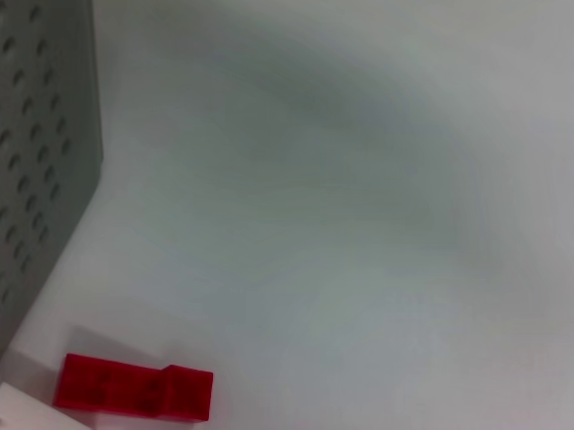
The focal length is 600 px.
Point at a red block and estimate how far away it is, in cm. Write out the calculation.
Location: (134, 386)
Edges: (59, 380), (212, 398)
Size in pixels = √((212 − 59)² + (398 − 380)²) = 154 px
Real size ≈ 4.8 cm
Depth = focal length × real size / size in pixels = 600 × 4.8 / 154 = 18.7 cm
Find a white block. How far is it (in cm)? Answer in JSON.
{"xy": [33, 421], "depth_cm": 18.0}
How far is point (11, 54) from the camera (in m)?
0.127
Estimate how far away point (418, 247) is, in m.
0.240
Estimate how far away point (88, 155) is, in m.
0.197
